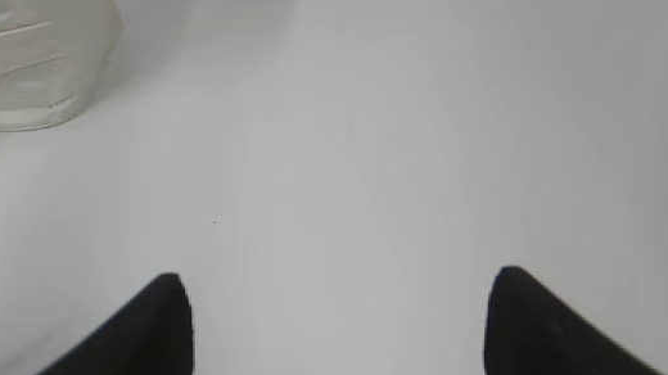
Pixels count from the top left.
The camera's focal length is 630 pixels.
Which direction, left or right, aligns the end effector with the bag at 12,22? left
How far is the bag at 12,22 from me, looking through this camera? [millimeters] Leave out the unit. 386
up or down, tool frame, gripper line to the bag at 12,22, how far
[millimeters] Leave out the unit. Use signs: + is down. -7
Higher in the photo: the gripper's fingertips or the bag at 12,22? the bag at 12,22
